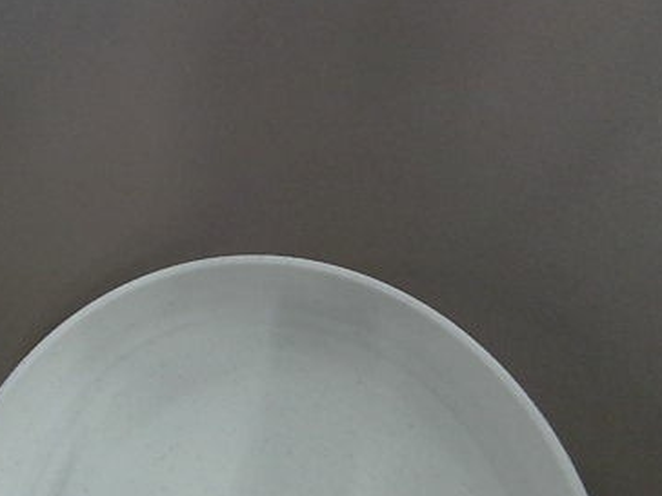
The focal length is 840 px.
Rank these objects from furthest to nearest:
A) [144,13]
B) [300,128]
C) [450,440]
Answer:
1. [144,13]
2. [300,128]
3. [450,440]

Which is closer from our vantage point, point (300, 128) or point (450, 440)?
point (450, 440)

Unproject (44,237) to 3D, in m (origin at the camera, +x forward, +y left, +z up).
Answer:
(0.305, 0.107, 0.004)

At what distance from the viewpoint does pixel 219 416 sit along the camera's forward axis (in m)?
0.266

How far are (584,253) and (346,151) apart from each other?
3.31 inches

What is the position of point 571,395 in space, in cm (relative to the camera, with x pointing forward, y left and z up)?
(25.9, -7.1, -4.4)

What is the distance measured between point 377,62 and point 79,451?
16.8 centimetres

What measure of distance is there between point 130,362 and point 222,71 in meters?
0.114

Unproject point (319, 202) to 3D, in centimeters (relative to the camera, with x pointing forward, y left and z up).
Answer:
(29.0, 0.4, 1.6)

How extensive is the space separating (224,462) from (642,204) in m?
0.153

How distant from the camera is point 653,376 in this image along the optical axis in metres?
0.257

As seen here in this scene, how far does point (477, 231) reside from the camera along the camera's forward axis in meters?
0.278

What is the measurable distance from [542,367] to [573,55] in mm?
105

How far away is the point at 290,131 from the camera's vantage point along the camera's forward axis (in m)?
0.299

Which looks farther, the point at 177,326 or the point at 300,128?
the point at 300,128

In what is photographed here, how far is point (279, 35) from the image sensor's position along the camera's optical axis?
31.1 centimetres

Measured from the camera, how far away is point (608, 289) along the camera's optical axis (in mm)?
266

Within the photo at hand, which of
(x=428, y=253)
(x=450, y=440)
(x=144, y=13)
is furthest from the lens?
(x=144, y=13)

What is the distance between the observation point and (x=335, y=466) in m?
0.258

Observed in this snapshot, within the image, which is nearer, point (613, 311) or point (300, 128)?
point (613, 311)

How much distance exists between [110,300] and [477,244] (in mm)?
119

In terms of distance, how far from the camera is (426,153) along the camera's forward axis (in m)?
0.288

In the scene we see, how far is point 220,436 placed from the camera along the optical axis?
0.870ft
